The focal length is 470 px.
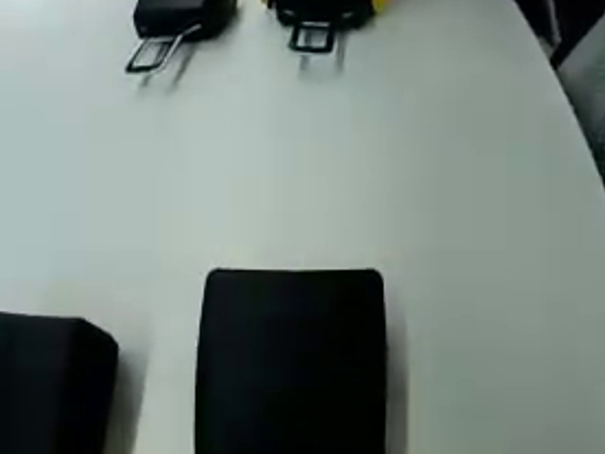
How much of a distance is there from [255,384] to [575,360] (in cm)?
11.0

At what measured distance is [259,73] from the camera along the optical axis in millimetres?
216

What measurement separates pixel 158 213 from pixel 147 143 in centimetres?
4.0

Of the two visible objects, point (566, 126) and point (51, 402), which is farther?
point (566, 126)

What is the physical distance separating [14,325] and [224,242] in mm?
78

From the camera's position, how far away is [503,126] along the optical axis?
0.636 feet

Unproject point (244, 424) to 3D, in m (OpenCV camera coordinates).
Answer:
(-0.013, 0.045, 0.098)

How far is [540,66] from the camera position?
21.9 centimetres

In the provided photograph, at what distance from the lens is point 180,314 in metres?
0.150

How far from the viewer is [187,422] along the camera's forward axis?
13.0 cm

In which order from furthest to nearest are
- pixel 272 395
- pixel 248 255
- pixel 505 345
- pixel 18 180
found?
pixel 18 180
pixel 248 255
pixel 505 345
pixel 272 395

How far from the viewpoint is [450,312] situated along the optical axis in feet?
0.484

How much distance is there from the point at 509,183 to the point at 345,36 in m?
0.117

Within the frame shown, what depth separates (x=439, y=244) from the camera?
162mm

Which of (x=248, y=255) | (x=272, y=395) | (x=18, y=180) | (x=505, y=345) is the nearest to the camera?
(x=272, y=395)

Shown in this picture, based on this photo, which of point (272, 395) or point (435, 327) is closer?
point (272, 395)

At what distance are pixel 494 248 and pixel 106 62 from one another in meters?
0.216

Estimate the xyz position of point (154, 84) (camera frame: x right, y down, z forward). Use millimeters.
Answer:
(-73, -72, 216)

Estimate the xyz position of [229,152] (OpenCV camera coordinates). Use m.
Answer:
(-0.030, -0.031, 0.188)

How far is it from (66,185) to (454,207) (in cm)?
16.1

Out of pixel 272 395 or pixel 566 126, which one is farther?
pixel 566 126

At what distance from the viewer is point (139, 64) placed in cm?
22.5

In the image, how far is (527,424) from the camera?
0.125 meters
